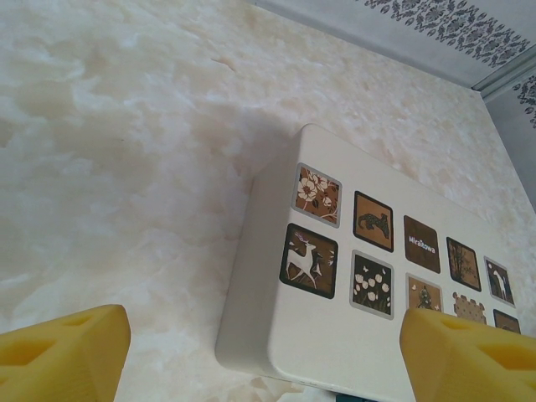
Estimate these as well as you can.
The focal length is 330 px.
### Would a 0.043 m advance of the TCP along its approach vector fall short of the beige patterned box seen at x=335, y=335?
Yes.

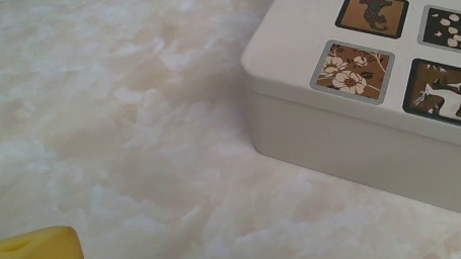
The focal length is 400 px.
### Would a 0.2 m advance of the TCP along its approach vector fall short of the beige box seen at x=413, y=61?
No.

